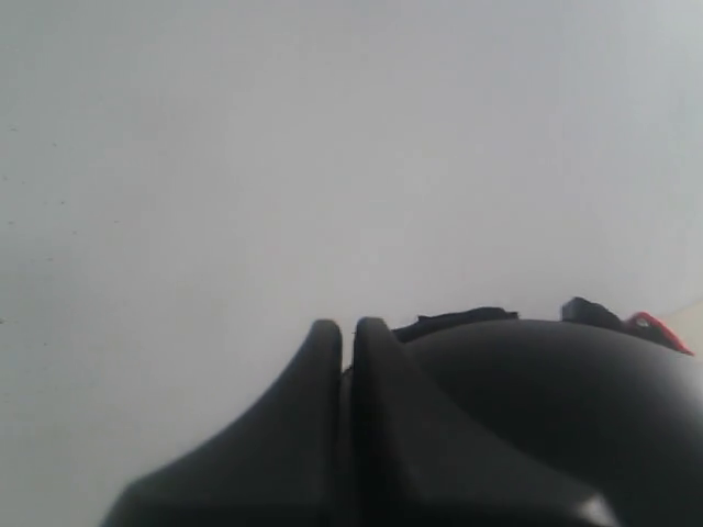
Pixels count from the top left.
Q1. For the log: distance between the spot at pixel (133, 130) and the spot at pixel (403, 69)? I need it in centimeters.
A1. 27.1 centimeters

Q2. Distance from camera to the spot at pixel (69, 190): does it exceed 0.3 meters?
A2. yes

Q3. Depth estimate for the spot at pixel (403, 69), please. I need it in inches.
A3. 22.0 inches

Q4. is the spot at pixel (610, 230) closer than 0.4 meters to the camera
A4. no

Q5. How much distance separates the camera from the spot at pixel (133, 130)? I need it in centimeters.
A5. 44.8 centimeters

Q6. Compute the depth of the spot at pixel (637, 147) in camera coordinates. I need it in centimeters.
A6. 81.8 centimeters

